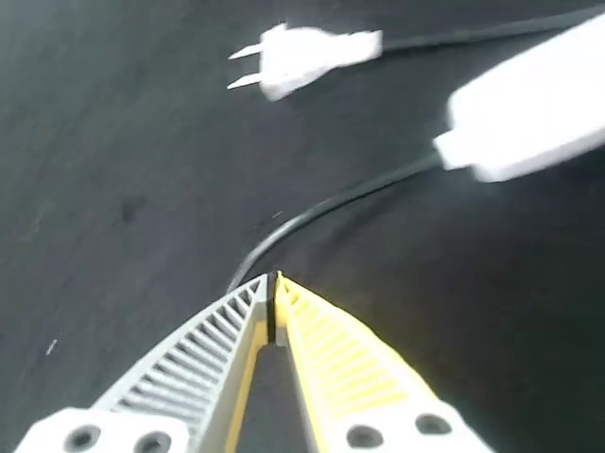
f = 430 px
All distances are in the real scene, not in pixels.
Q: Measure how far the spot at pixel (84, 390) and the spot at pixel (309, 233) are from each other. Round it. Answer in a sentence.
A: The vector from the spot at pixel (84, 390) to the spot at pixel (309, 233) has a length of 11 cm.
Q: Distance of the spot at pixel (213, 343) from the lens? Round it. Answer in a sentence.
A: The estimated depth of the spot at pixel (213, 343) from the camera is 10 cm.
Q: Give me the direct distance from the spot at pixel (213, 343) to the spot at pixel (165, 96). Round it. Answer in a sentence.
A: As the crow flies, the spot at pixel (213, 343) to the spot at pixel (165, 96) is 13 cm.
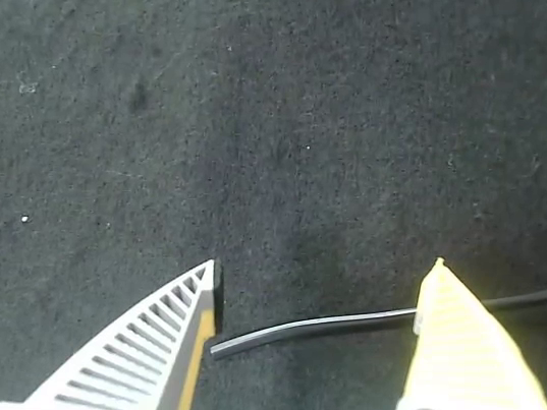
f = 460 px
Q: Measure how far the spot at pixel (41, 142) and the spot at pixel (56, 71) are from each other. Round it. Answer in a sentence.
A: The vector from the spot at pixel (41, 142) to the spot at pixel (56, 71) has a length of 3 cm.
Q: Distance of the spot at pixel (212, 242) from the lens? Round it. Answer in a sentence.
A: The estimated depth of the spot at pixel (212, 242) from the camera is 16 cm.
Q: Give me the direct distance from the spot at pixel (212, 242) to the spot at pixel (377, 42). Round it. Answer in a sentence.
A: As the crow flies, the spot at pixel (212, 242) to the spot at pixel (377, 42) is 9 cm.
